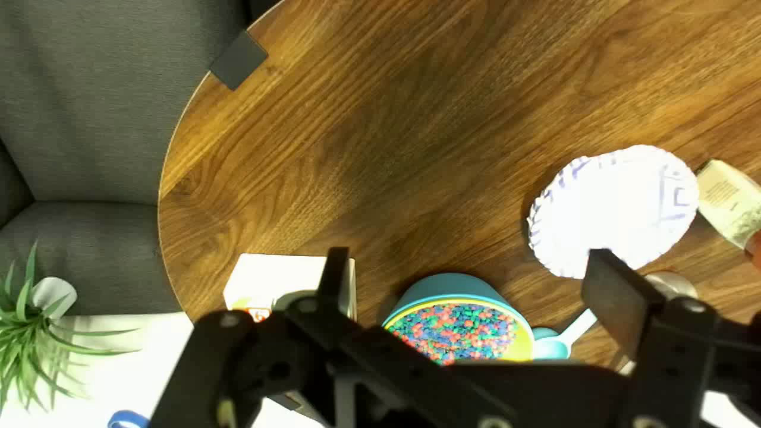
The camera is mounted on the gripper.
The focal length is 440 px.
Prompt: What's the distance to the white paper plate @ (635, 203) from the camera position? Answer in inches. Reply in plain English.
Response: Close to 16.7 inches.

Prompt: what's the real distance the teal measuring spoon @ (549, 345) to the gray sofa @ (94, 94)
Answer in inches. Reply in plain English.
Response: It comes to 41.8 inches.

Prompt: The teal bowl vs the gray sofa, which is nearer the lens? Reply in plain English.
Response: It looks like the teal bowl is nearer.

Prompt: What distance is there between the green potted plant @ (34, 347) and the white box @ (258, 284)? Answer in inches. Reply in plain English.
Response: Looks like 42.6 inches.

